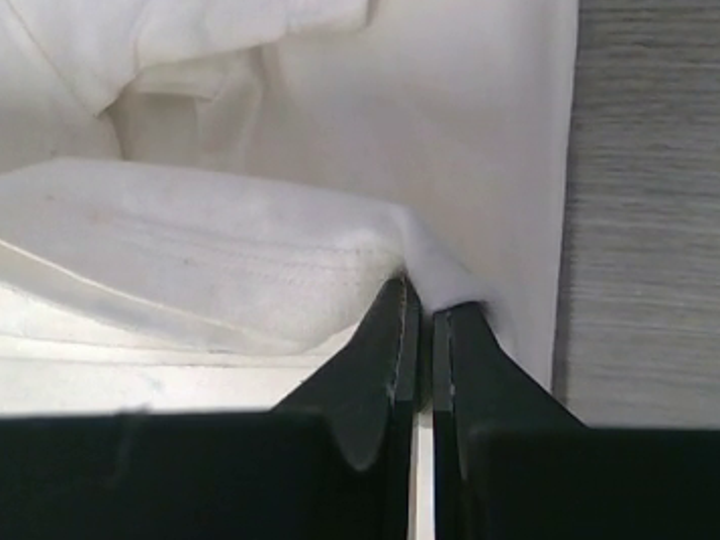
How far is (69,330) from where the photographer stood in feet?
0.617

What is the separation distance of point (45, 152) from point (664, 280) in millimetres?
202

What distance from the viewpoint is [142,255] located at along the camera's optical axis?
173 mm

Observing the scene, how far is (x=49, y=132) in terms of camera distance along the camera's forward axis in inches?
10.59

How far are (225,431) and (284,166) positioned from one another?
8.30 inches

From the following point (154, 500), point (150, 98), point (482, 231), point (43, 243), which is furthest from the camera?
point (150, 98)

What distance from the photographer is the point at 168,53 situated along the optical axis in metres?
0.243

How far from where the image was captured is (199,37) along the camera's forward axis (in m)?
0.237

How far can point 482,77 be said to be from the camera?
0.210 m

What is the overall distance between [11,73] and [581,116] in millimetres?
186

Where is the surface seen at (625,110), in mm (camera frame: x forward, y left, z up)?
(200, -70, 42)

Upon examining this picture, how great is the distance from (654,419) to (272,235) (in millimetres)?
133

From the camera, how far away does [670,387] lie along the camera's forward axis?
22.3 centimetres

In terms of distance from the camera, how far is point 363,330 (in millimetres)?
114

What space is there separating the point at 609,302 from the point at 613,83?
0.062 metres

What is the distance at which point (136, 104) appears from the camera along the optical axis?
0.255 m

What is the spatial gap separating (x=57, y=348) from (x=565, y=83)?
14.2 centimetres

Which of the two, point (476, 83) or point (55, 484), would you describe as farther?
point (476, 83)

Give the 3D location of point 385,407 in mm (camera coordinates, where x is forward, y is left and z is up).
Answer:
(86, -3, -15)

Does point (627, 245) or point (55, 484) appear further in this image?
point (627, 245)

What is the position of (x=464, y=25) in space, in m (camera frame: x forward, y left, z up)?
(0.206, -0.028, 0.066)

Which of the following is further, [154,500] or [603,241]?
[603,241]

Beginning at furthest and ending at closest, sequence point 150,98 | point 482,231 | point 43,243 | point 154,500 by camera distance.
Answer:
1. point 150,98
2. point 482,231
3. point 43,243
4. point 154,500
